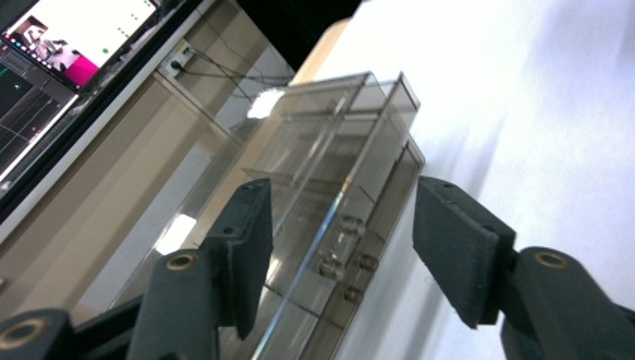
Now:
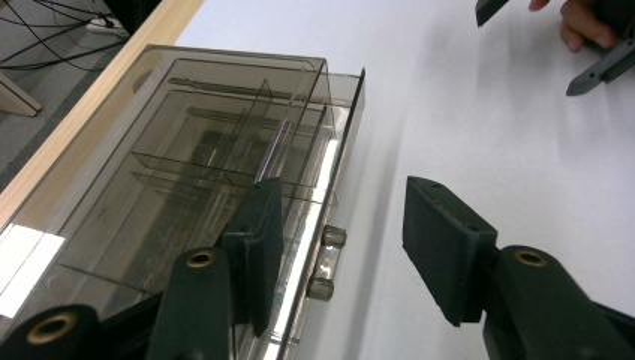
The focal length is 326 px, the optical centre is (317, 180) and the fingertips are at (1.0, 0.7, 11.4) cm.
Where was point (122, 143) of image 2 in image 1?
[236, 162]
